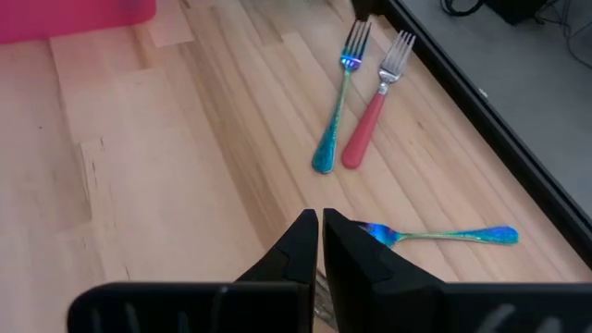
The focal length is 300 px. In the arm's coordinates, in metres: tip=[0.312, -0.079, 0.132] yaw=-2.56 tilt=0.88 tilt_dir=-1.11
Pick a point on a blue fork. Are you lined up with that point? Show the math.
Blue fork: pixel (324, 158)
Where the gripper would land if lowered straight down: (279, 279)
Error right in the picture ≈ 0.038 m
Error up in the picture ≈ 0.109 m
Picture right, in the arm's axes = (cos(yaw), sin(yaw)) = (cos(-2.56), sin(-2.56)) = (-0.836, -0.549)
Picture up, in the arm's axes = (-sin(yaw), cos(yaw)) = (0.549, -0.836)
Move = error right · picture right + error up · picture up = 0.038 · (-0.836, -0.549) + 0.109 · (0.549, -0.836) = (0.028, -0.112) m
New position = tip + move = (0.312, -0.079) + (0.028, -0.112) = (0.340, -0.191) m
Distance to move = √(0.028² + (-0.112)²) = 0.115 m
Lined up (within 0.02 m)? 0.115 ≥ 0.02, so no
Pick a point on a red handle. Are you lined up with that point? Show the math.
Red handle: pixel (352, 155)
Where the gripper would land if lowered straight down: (279, 279)
Error right in the picture ≈ 0.067 m
Error up in the picture ≈ 0.114 m
Picture right, in the arm's axes = (cos(yaw), sin(yaw)) = (cos(-2.56), sin(-2.56)) = (-0.836, -0.549)
Picture up, in the arm's axes = (-sin(yaw), cos(yaw)) = (0.549, -0.836)
Move = error right · picture right + error up · picture up = 0.067 · (-0.836, -0.549) + 0.114 · (0.549, -0.836) = (0.007, -0.132) m
New position = tip + move = (0.312, -0.079) + (0.007, -0.132) = (0.319, -0.211) m
Distance to move = √(0.007² + (-0.132)²) = 0.132 m
Lined up (within 0.02 m)? 0.132 ≥ 0.02, so no
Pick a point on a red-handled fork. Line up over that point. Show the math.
Red-handled fork: pixel (393, 63)
Where the gripper would land if lowered straight down: (279, 279)
Error right in the picture ≈ 0.129 m
Error up in the picture ≈ 0.247 m
Picture right, in the arm's axes = (cos(yaw), sin(yaw)) = (cos(-2.56), sin(-2.56)) = (-0.836, -0.549)
Picture up, in the arm's axes = (-sin(yaw), cos(yaw)) = (0.549, -0.836)
Move = error right · picture right + error up · picture up = 0.129 · (-0.836, -0.549) + 0.247 · (0.549, -0.836) = (0.028, -0.277) m
New position = tip + move = (0.312, -0.079) + (0.028, -0.277) = (0.340, -0.356) m
Distance to move = √(0.028² + (-0.277)²) = 0.278 m
Lined up before moving (within 0.02 m)? 0.278 ≥ 0.02, so no
